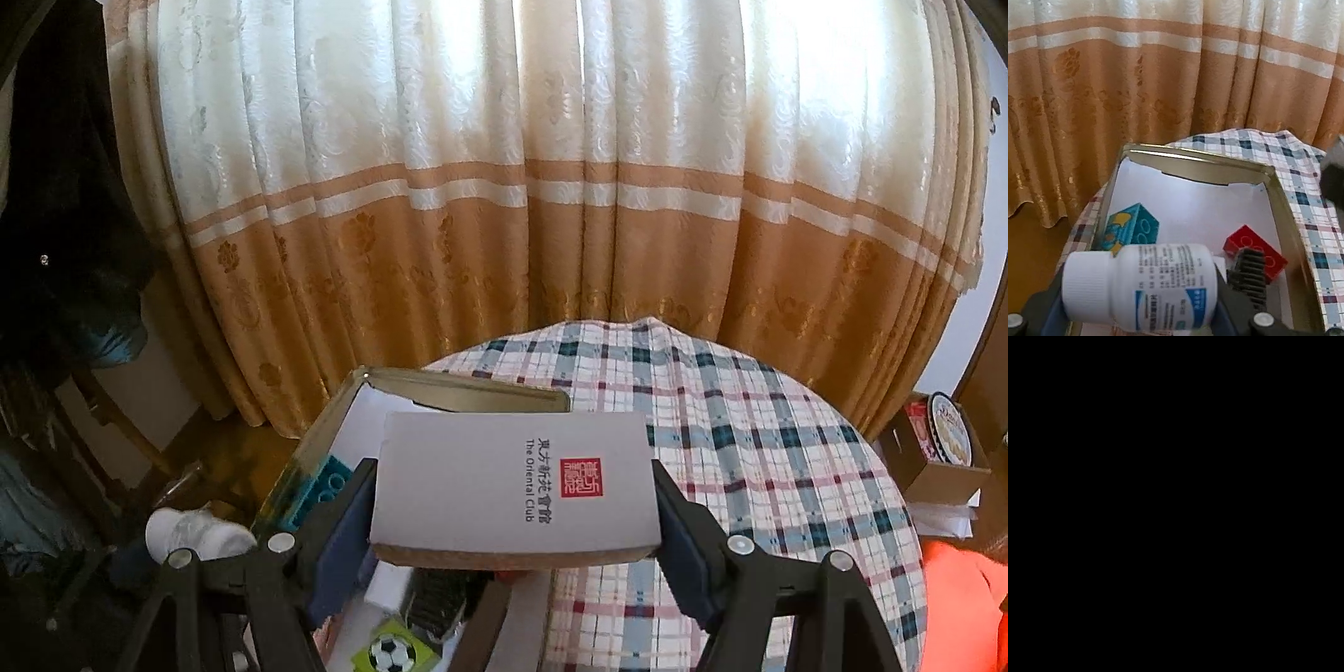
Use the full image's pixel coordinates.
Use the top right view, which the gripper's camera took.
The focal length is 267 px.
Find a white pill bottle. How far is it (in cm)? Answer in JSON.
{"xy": [1140, 284], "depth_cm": 8.8}
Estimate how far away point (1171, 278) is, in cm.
8.9
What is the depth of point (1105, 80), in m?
0.65
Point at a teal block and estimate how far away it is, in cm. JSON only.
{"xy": [1134, 225], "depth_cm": 21.8}
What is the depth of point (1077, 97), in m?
0.66
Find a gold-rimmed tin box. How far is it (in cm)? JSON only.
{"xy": [1293, 225], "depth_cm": 24.3}
